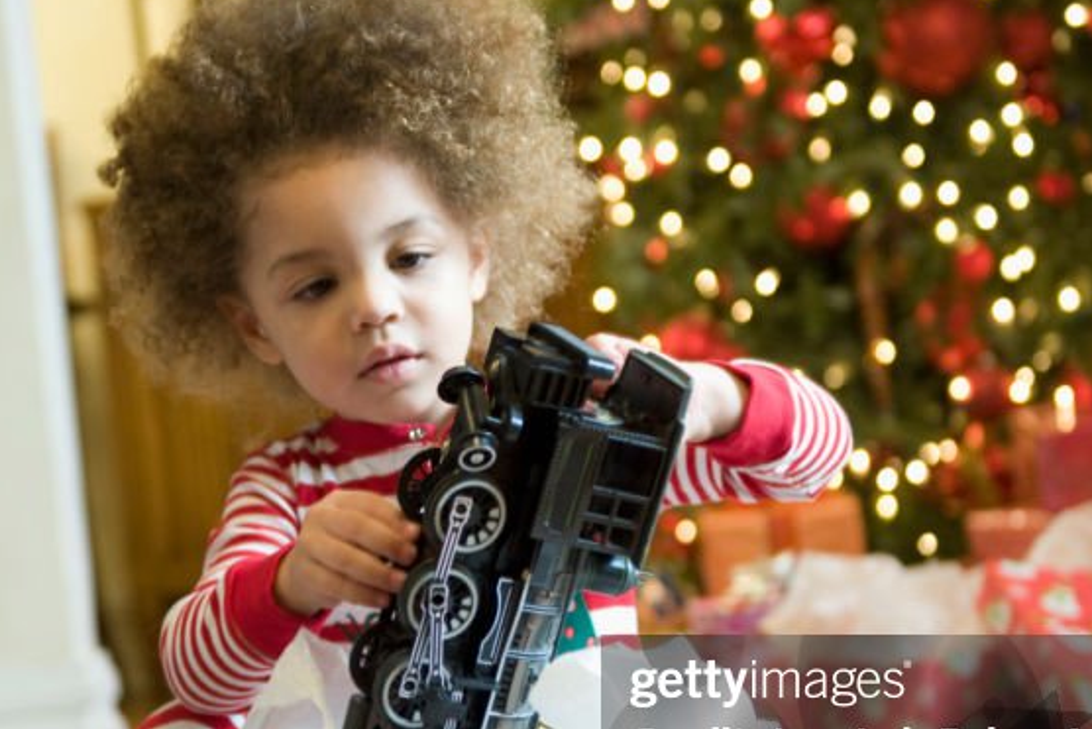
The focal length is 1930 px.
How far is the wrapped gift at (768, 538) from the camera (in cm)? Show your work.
Endpoints: (694, 548), (863, 516)
Real size: about 23.8 cm
Size in the image = sqrt((863 - 694)^2 + (548 - 516)^2) = 172 px
Distance = focal length * real size / size in the image = 1930 * 23.8 / 172 = 267.1 cm
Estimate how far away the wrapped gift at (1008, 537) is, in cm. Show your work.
Endpoints: (965, 524), (1052, 517)
Real size: about 11.1 cm
Size in the image = sqrt((1052 - 965)^2 + (524 - 517)^2) = 87 px
Distance = focal length * real size / size in the image = 1930 * 11.1 / 87 = 246.2 cm
